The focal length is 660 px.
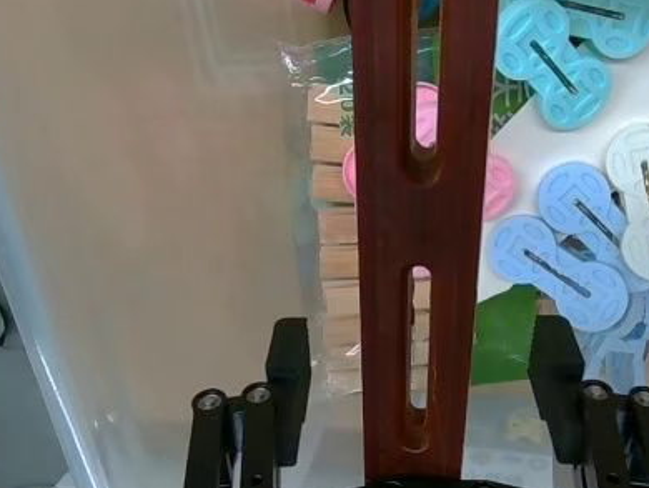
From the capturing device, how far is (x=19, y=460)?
128.8 centimetres

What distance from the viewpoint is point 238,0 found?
0.835ft

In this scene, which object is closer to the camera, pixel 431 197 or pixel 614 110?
pixel 431 197

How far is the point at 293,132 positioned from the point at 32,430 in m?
1.169

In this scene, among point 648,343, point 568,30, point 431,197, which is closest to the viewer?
point 431,197

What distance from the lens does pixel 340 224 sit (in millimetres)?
254

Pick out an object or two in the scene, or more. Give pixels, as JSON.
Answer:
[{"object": "handle", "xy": [421, 74]}]

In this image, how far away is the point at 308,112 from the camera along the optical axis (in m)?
0.246

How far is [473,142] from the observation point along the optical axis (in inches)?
3.61

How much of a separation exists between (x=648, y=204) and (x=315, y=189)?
0.121m

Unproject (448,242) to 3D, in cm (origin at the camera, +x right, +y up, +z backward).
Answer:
(1.9, 0.0, -9.9)

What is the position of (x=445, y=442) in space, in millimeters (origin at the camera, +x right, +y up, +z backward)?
(24, -39, -127)

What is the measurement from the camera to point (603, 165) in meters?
0.223

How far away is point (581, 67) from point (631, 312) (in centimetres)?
9.5

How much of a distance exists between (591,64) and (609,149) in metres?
0.031

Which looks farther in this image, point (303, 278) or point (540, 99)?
point (303, 278)

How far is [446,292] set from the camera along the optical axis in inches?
4.47

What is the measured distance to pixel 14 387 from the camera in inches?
46.97
